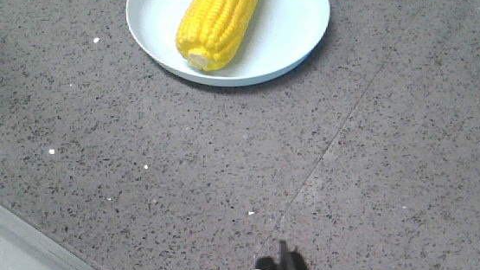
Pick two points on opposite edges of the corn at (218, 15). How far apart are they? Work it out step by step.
Real size ≈ 4.9 cm
Edge pixels: (192, 2), (247, 29)
Apparent size = √((247 − 192)² + (29 − 2)²) = 61 px
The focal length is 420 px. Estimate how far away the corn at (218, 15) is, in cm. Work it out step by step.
Depth = focal length × real size ÷ apparent size = 420 × 4.9 ÷ 61 = 33.7 cm
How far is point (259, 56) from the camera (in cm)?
38.2
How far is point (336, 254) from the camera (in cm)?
29.3
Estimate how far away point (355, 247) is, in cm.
29.6
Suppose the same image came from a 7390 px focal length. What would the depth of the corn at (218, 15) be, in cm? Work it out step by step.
Depth = focal length × real size ÷ apparent size = 7390 × 4.9 ÷ 61 = 593.6 cm
